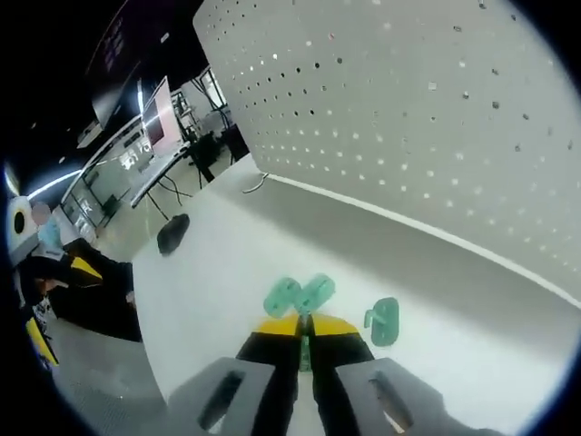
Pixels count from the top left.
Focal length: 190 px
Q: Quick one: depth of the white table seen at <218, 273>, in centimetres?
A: about 23.7 cm
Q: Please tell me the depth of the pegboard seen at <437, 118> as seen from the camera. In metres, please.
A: about 0.104 m
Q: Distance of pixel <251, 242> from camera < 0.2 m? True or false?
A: false
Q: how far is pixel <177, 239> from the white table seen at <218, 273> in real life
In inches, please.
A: about 6.3 in
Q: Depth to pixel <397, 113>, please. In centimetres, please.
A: about 12.6 cm
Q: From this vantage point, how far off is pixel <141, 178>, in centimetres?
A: about 49.0 cm
